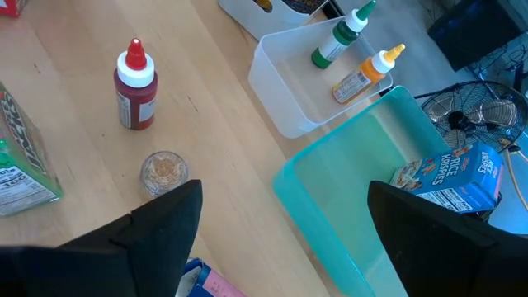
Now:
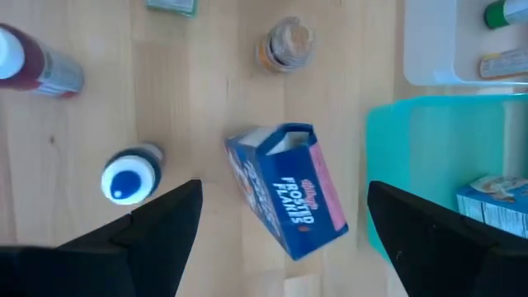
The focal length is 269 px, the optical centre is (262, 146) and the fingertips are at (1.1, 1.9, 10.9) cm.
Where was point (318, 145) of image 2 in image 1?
[213, 271]
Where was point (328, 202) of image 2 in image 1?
out of view
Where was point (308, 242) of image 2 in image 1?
out of view
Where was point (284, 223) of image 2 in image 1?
out of view
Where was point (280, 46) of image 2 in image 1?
[154, 185]
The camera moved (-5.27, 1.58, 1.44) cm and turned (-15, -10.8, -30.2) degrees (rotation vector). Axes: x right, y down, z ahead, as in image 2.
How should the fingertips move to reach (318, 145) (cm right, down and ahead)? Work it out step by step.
Match in image 1: (213, 271)
Lens distortion: small
Corrected for the turn = (213, 271) rotated by (15, 10.8, 30.2) degrees = (231, 169)
Disparity in x = 231 − 318 = -87 px
Pixels from centre = 231 − 262 = -31 px
Depth = (focal length × move right − pixels from centre × move ahead) / disparity = (269 × (-5.27) − (-31) × 1.44) / (-87) = (-1417.63 − (-44.64)) / (-87) = -1372.99 / (-87) = 15.8 cm
Right of the camera = (x − centre x) × depth / focal length = (318 − 262) × 15.8 / 269 = 3.3 cm
Down from the camera = (y − centre y) × depth / focal length = (145 − 146) × 15.8 / 269 = -0.1 cm
Offset = (right, down, depth) − fingertips = (3.3, -0.1, 15.8) − (1.1, 1.9, 10.9) = (2.2, -2.0, 4.9) cm
Between the fingers? no
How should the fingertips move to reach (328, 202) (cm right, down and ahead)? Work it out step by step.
Match in image 1: out of view, so can't triangulate
Estimated depth ≈ 15.6 cm
Right of the camera = (x − centre x) × depth / focal length = (328 − 262) × 15.6 / 269 = 3.8 cm
Down from the camera = (y − centre y) × depth / focal length = (202 − 146) × 15.6 / 269 = 3.2 cm
Offset = (right, down, depth) − fingertips = (3.8, 3.2, 15.6) − (1.1, 1.9, 10.9) = (2.7, 1.3, 4.7) cm
Between the fingers? no
